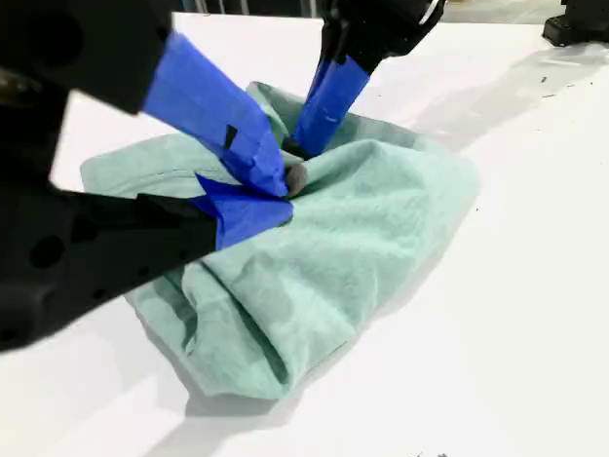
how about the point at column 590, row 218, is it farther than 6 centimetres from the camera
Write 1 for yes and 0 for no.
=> 1
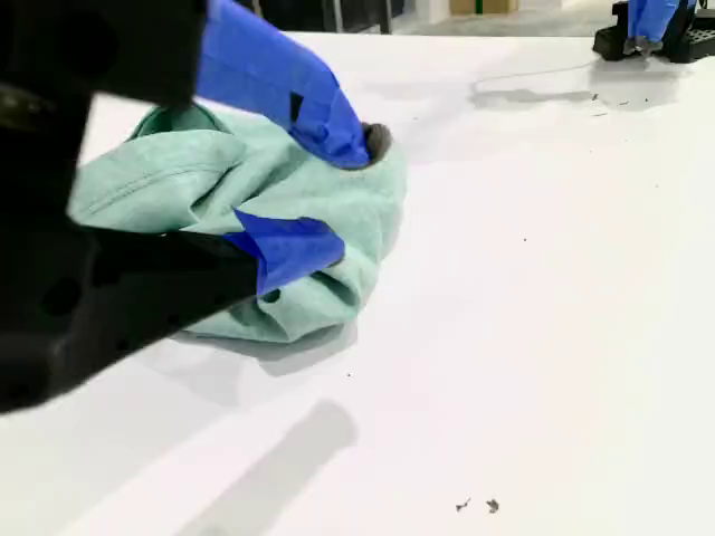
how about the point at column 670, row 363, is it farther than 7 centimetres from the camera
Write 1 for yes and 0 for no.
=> 1
